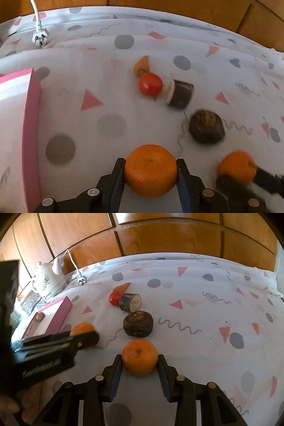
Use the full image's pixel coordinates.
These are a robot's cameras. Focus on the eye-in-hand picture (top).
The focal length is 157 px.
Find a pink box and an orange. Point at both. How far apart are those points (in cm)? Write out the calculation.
Pink box: pixel (33, 127), depth ≈ 11.6 cm
Orange: pixel (151, 170), depth ≈ 9.8 cm
Gap in the image plane ≈ 11.3 cm
Depth gap = 11.6 - 9.8 = 1.8 cm
Total distance = √(gap in the image plane² + depth gap²) = √(11.3² + 1.8²) = 11.4 cm
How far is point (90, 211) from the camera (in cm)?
6.2
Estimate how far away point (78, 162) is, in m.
0.123
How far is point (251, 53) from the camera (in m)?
0.353
